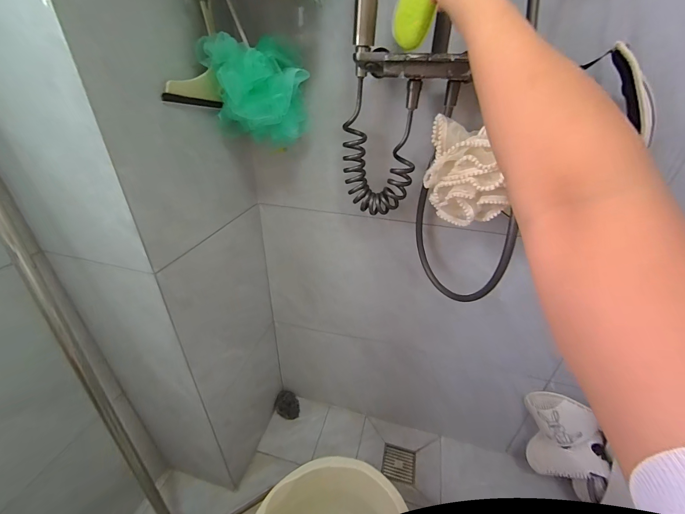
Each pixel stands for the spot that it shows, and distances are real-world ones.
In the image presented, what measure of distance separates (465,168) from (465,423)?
93.3 centimetres

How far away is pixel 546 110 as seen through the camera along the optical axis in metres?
0.206

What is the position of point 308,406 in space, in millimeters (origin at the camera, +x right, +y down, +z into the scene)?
(-130, 570, 1118)

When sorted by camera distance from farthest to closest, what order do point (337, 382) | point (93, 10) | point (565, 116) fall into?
point (337, 382) → point (93, 10) → point (565, 116)

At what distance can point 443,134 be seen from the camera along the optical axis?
43.9 centimetres

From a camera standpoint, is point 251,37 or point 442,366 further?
point 442,366

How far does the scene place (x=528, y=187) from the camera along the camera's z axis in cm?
22.1

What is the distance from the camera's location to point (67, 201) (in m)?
0.437

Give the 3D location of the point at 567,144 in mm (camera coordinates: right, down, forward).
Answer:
(151, -76, 196)

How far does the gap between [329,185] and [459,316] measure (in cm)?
47.8

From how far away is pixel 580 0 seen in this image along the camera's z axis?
16.52 inches

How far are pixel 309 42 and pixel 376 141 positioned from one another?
0.214m

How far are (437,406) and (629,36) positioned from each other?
3.357ft

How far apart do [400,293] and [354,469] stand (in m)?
0.488

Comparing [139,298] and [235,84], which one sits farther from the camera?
[139,298]

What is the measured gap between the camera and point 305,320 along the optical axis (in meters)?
0.921

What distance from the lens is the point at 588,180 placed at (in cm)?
18.7

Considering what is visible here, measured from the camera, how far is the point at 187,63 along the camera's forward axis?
0.456 m

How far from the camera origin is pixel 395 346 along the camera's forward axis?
3.002 ft

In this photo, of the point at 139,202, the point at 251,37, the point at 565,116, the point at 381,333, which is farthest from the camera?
the point at 381,333

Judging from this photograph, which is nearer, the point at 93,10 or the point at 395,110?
the point at 93,10

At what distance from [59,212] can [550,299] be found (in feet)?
2.116

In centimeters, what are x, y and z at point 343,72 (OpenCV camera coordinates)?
(0.1, -35.2, 55.6)
